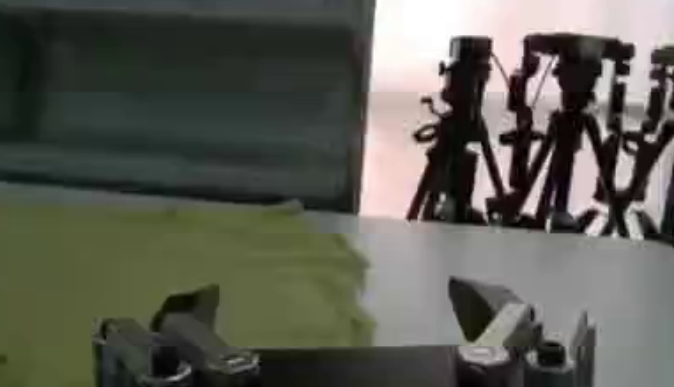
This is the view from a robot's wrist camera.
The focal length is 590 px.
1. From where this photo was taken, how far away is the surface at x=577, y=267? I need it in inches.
25.3 in
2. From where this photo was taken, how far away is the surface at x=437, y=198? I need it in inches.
52.8 in
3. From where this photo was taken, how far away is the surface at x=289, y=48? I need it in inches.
60.8 in
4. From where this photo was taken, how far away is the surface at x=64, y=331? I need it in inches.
16.4 in
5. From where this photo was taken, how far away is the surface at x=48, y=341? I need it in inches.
15.8 in
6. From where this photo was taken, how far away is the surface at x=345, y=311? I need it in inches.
18.9 in
